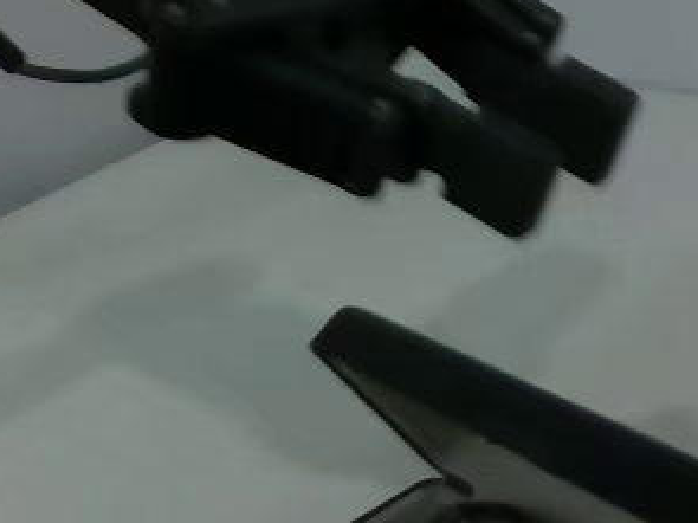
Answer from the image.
Need the closer of the surface at (5, 292) and the surface at (249, 363) to the camera.

the surface at (249, 363)

Let me check the distance from the surface at (251, 514) to the case near (630, 479).

19.9 centimeters

For the surface at (372, 427) and the case near (630, 479), which is farther from the camera?

the surface at (372, 427)

At what distance from the camera does the surface at (251, 514) appear?

47.2 centimeters

Give me the range from the camera to the surface at (98, 474).

52.2 centimeters

What is the depth value of the surface at (20, 479)?

53.2 centimeters

How far away from the viewer does the surface at (621, 344) sit?

51.7 centimeters

Estimate the true distance between the surface at (249, 363) and the surface at (5, 292).

19.0 centimeters

